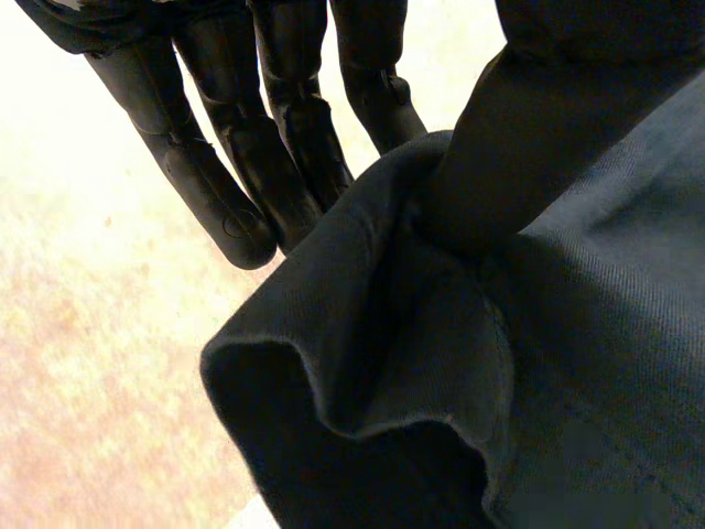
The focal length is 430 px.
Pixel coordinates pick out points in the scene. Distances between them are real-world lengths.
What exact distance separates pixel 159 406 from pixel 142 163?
0.36 metres

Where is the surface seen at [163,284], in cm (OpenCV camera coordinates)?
(-28.3, 2.5, 64.3)

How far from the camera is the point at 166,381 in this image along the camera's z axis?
0.64 m

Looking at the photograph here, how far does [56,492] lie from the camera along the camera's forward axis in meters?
0.59

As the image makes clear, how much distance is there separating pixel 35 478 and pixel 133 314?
0.25 m

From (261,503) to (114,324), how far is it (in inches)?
14.07

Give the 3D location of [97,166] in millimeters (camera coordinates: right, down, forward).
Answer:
(-359, -142, 601)

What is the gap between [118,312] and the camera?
2.022ft

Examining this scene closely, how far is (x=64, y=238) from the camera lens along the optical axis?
0.59 meters

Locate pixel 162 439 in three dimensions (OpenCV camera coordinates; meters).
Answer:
(-0.284, 0.254, 0.637)

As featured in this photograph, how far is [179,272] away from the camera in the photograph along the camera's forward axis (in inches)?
25.67

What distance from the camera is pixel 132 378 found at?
2.046 ft

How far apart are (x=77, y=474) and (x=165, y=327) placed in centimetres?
22.9

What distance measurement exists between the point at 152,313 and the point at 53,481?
25.6 cm

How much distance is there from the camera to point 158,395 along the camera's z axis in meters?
0.64

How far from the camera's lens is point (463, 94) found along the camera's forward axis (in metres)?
0.88

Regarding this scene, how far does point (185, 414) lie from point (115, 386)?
109 millimetres

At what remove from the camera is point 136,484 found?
24.59 inches
